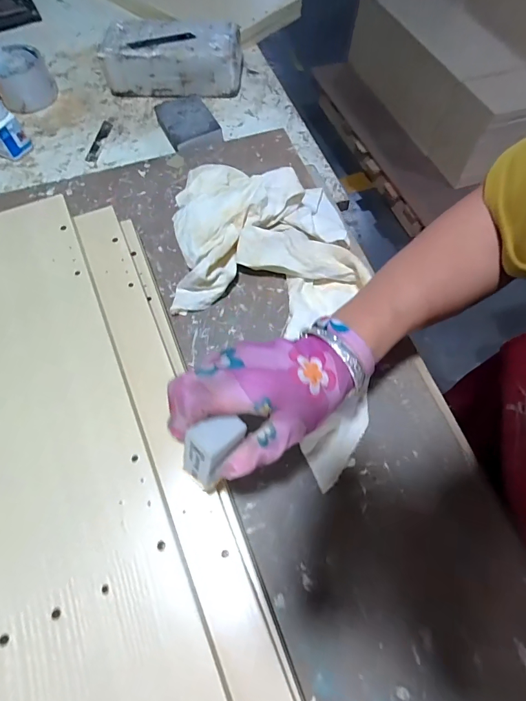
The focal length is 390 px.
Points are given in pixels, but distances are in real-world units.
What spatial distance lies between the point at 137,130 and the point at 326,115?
1.75m

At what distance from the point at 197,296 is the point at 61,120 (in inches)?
17.52

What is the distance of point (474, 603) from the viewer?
30.1cm

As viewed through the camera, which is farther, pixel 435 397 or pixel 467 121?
pixel 467 121

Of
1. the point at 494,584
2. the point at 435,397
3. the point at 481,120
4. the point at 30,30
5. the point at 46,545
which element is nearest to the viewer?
the point at 46,545

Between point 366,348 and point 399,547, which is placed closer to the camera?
point 366,348

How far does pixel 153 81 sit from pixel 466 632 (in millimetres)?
786

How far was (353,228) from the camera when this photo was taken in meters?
1.69

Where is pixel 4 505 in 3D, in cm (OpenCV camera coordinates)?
(-19.0, 11.4, 28.6)

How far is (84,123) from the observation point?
610 mm

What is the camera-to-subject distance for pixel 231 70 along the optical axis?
58.8 centimetres

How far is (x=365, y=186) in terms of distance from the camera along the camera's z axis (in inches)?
73.56

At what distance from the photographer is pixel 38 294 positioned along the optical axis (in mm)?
365

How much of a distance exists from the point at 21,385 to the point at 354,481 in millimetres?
296

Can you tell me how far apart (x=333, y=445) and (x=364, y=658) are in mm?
155

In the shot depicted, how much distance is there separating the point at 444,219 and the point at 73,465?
0.36m

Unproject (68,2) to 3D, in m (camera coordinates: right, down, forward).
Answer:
(-0.403, -0.723, 0.808)

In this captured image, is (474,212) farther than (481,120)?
No

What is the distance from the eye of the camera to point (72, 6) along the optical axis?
79.9 cm

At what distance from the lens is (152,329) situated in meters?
0.37

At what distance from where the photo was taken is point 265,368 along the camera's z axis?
0.25 metres

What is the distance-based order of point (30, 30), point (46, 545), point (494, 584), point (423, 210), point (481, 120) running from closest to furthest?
1. point (46, 545)
2. point (494, 584)
3. point (30, 30)
4. point (481, 120)
5. point (423, 210)

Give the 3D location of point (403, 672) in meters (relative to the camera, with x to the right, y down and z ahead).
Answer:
(0.102, 0.234, 0.282)
